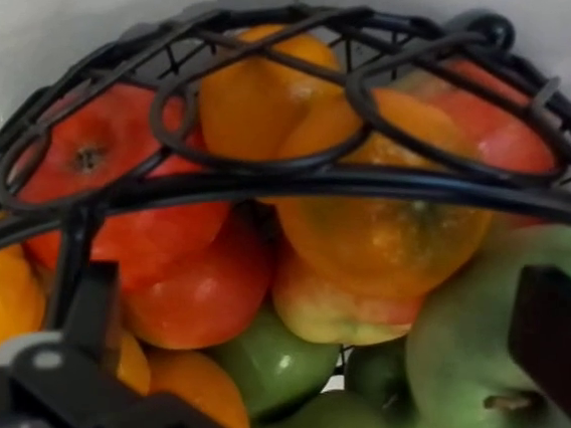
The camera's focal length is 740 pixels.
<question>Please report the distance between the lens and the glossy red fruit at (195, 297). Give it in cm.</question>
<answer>22 centimeters</answer>
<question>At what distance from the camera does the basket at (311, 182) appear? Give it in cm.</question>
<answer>16 centimeters</answer>
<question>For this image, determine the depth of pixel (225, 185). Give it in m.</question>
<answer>0.16 meters</answer>
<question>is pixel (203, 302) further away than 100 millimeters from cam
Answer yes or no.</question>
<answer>yes</answer>
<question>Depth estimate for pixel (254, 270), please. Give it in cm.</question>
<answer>23 centimeters</answer>
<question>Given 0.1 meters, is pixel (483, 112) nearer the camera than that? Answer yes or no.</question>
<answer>no</answer>
